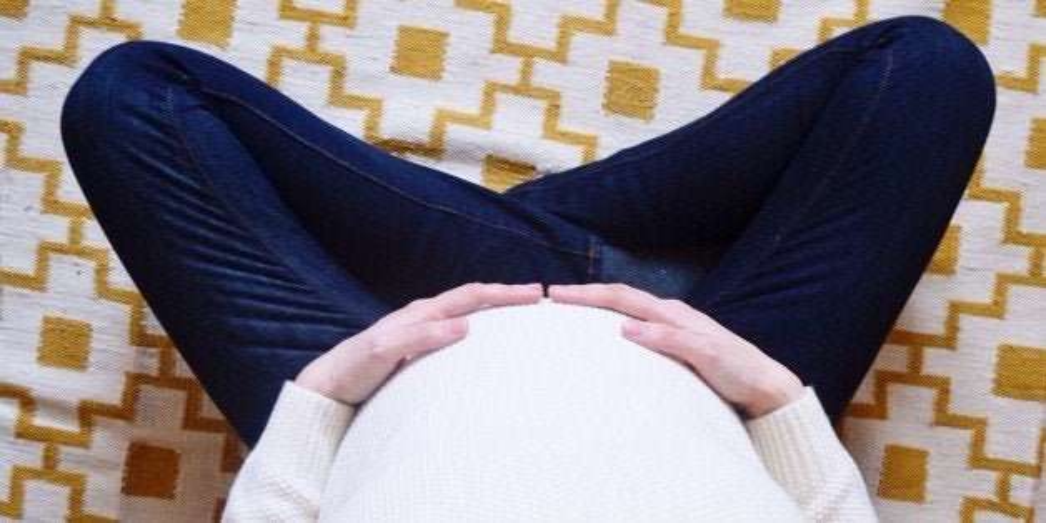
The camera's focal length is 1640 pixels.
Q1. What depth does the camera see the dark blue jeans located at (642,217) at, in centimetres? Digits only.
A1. 141.3

